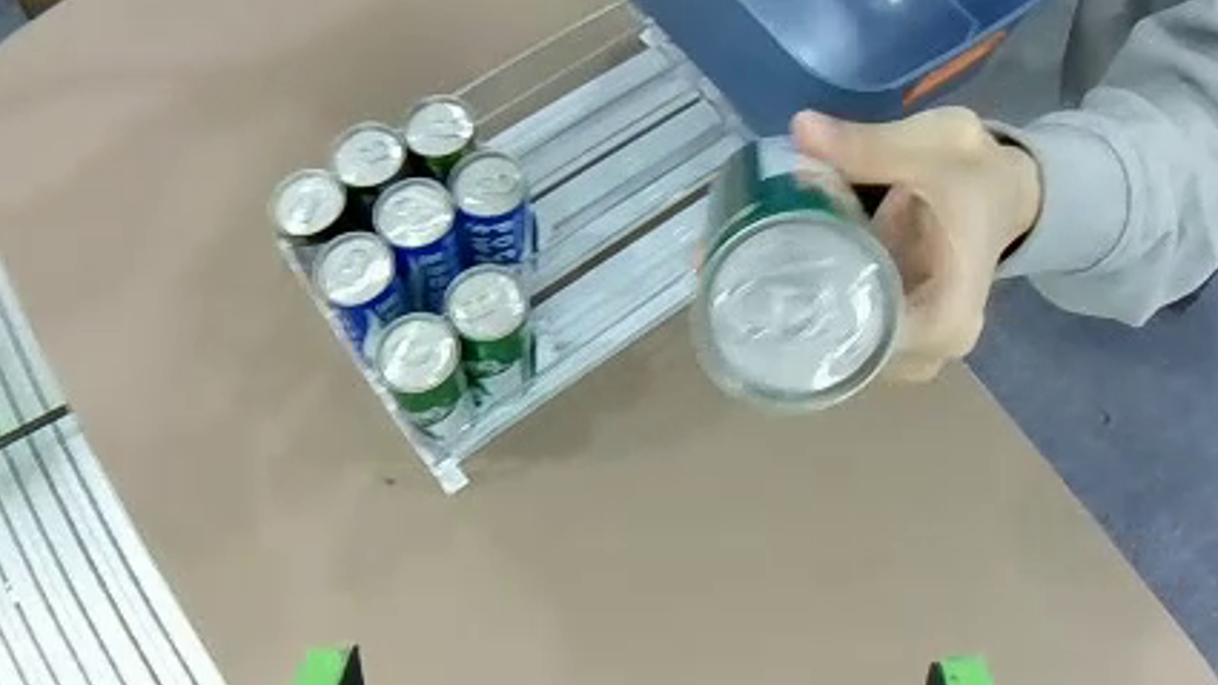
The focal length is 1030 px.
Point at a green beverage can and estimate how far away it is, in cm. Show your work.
Position in the image: (795, 313)
Edges: (703, 262), (902, 290)
Apparent size = √((902 - 703)² + (290 - 262)²) = 201 px
True size ≈ 5.2 cm
Depth = focal length × true size / apparent size = 1030 × 5.2 / 201 = 26.6 cm
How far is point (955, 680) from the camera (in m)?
0.127
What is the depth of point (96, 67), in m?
0.863
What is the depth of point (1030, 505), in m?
0.751
